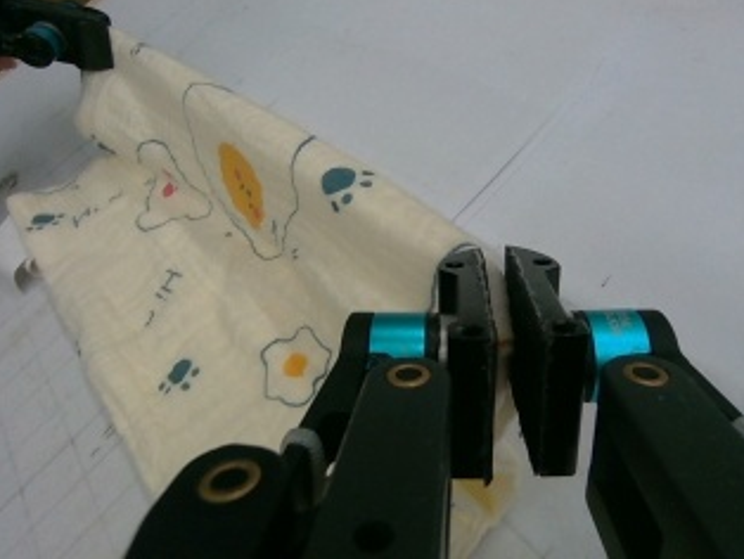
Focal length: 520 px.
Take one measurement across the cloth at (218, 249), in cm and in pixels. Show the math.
Actual size ≈ 12.9 cm
Edges: (110, 412), (299, 128)
Apparent size = √((299 − 110)² + (412 − 128)²) = 341 px
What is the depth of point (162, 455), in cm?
17.5
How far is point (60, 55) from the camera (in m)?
0.244
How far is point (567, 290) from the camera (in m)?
0.161
